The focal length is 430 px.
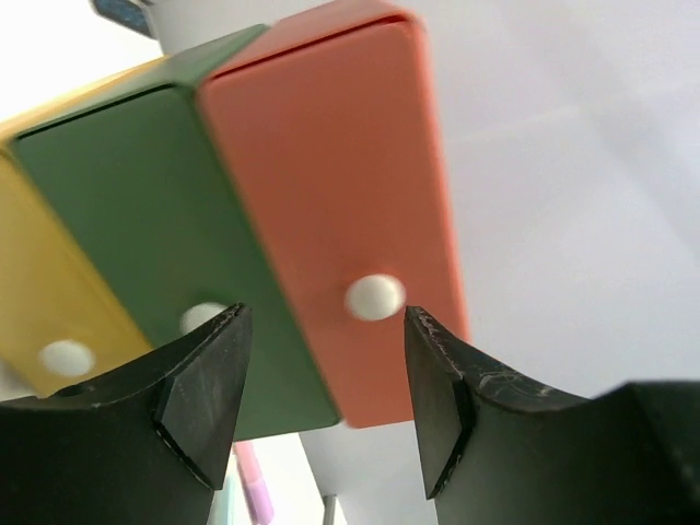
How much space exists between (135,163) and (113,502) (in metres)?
0.128

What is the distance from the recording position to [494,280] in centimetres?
58.3

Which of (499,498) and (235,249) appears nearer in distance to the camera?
(499,498)

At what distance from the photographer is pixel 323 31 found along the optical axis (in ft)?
0.457

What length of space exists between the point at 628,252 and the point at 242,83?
0.582m

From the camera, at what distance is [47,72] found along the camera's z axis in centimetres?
29.6

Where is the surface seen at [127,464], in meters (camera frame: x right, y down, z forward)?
(-0.033, 0.030, 0.065)

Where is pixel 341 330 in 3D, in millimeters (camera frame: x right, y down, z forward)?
(0, 30, 200)

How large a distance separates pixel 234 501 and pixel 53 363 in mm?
255

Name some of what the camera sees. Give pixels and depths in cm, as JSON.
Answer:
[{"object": "coral drawer", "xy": [328, 164], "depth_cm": 15.7}]

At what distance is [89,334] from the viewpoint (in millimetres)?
200

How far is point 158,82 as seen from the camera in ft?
0.471

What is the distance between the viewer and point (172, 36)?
0.519m

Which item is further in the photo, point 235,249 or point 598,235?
point 598,235

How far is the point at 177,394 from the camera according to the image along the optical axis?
8.4 centimetres

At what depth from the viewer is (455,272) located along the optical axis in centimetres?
18.2

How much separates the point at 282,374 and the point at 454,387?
0.149 m

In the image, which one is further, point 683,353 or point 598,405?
point 683,353
